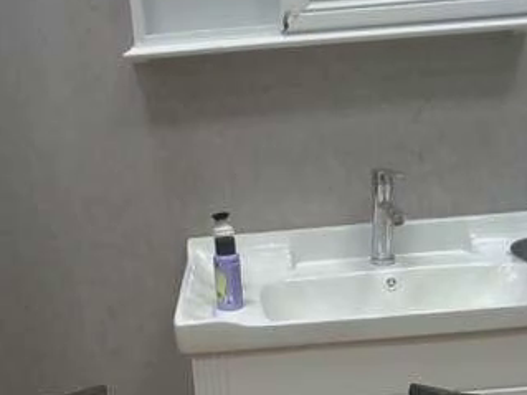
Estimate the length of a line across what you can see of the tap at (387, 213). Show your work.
Physical size ≈ 18.8 cm
Edge pixels: (386, 263), (388, 171)
Size in the image = √((388 - 386)² + (263 - 171)²) = 92 px
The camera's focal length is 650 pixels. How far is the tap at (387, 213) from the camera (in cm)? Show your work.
Distance from the camera = focal length · physical size / size in the image = 650 · 18.8 / 92 = 132.8 cm
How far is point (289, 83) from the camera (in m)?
1.31
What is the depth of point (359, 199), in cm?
136.2
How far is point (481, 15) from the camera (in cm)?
118.1
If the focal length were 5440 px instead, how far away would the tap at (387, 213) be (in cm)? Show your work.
Distance from the camera = focal length · physical size / size in the image = 5440 · 18.8 / 92 = 1111.7 cm
